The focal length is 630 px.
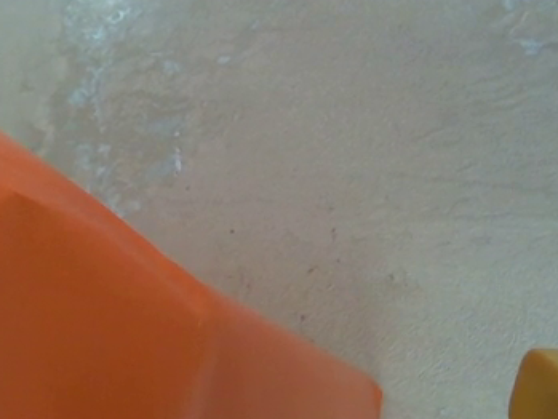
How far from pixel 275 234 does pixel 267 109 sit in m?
0.050

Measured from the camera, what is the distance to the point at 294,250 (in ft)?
0.769

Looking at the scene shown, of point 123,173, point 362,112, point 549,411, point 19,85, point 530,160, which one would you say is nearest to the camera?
point 549,411

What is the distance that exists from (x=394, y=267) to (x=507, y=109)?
0.216 ft

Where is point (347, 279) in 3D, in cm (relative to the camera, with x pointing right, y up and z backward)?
(2.3, -2.4, -22.7)

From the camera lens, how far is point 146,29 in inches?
10.86

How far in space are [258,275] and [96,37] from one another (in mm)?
139

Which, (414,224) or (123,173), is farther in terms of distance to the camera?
(123,173)

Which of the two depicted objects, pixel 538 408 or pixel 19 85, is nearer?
pixel 538 408

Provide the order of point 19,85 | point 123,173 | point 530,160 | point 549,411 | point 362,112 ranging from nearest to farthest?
point 549,411
point 530,160
point 362,112
point 123,173
point 19,85

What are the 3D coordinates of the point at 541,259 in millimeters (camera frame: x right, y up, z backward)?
(81, -15, -209)

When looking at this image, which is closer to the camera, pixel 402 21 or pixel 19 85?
pixel 402 21

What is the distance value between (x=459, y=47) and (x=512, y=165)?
0.047 m

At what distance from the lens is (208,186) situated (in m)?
0.250

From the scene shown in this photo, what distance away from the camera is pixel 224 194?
0.247 meters

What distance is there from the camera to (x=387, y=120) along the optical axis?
0.233 m

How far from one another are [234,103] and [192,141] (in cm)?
2.3

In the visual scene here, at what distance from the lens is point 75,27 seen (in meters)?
0.290

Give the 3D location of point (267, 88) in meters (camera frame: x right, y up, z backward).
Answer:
(-0.005, 0.048, -0.251)

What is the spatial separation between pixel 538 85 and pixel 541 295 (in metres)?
0.069

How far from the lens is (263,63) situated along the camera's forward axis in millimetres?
254

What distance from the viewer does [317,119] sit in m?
0.242

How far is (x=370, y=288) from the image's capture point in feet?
0.733
